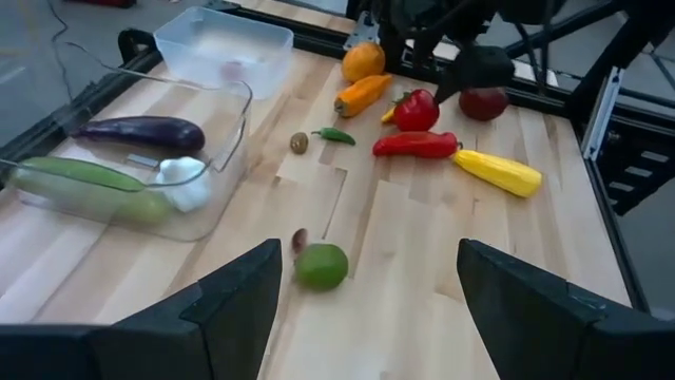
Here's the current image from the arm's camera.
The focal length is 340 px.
need to line the fingers up with the green lime @ [322, 263], which way, left or right?
left
how much to nudge the hand left or right for the eggplant @ [170, 133]
Answer in centimetres.
left: 22.0
Distance from the end of the fingers to the garlic @ [188, 195], please. Answer in centimetres.
31.3
Along the gripper's pointing direction, how far is the fingertip plane from the cucumber @ [120, 200] (centimetres)?
22.3
In the left-right direction, how far is the cucumber @ [120, 200] from the fingers (centimetres)?
left: 23.3
Guess how far the eggplant @ [170, 133] is from the lens. Answer in centimetres.
41.7
Approach-axis distance from fingertips to the green lime @ [322, 263], please. Answer in centimetres.
19.1
